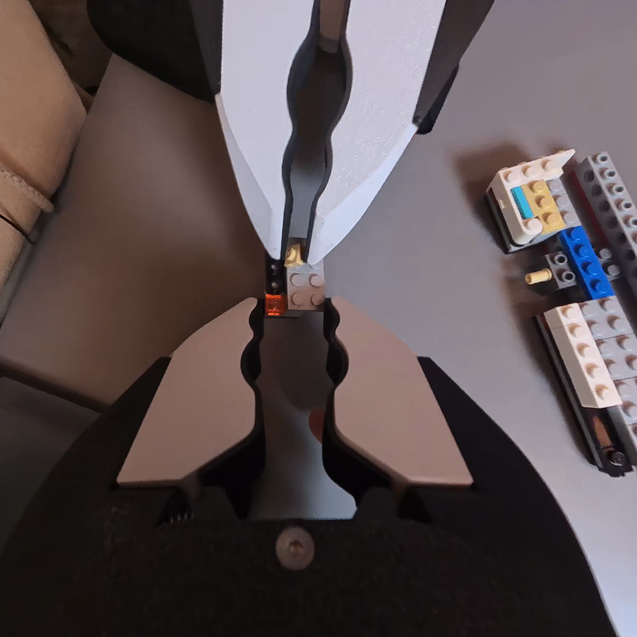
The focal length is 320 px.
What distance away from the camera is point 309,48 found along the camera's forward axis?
101 millimetres

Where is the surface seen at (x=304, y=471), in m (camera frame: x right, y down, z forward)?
(-0.008, 0.074, 0.153)

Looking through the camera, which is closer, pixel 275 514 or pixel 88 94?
pixel 275 514

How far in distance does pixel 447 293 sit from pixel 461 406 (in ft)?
0.308

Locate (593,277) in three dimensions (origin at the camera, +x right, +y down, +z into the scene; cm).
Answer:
(11.2, -1.6, 14.3)

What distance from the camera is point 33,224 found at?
0.193m

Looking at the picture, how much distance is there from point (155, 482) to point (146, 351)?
137 millimetres

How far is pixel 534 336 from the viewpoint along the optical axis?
155 mm

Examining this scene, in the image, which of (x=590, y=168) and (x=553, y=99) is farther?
(x=553, y=99)

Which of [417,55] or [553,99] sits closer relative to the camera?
[417,55]

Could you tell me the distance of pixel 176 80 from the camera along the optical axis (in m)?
0.209

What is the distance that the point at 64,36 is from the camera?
4.030 feet

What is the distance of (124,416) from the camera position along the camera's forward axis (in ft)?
0.237

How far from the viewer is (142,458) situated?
63 mm

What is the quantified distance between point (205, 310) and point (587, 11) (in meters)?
0.264

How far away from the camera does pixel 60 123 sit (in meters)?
0.204

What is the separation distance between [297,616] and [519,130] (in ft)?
0.726
